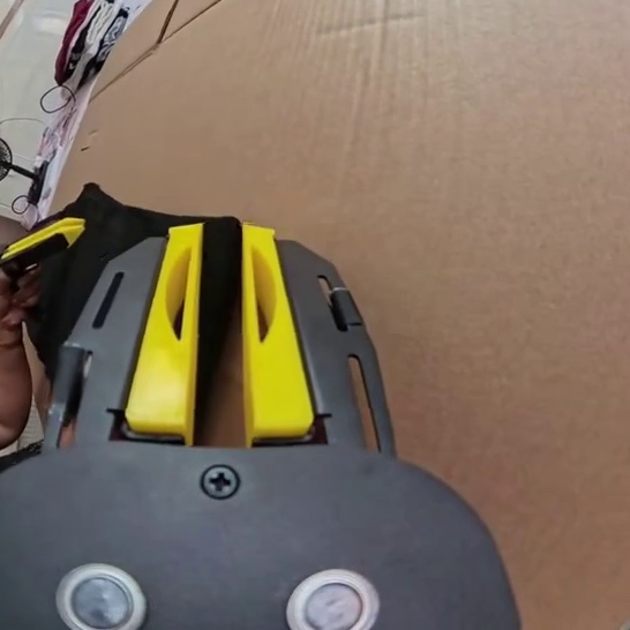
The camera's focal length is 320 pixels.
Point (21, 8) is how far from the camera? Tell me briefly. By my estimate, point (21, 8) is 1.37 m from the camera.
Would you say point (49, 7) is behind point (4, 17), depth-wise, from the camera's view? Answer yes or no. Yes
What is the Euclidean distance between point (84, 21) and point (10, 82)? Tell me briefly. The 3D distance between point (84, 21) and point (10, 82) comes to 1.51 m.
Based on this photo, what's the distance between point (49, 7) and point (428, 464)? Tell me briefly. Point (49, 7) and point (428, 464) are 4.76 m apart.
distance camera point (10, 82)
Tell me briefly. The scene depth at point (10, 82) is 1.66 m.
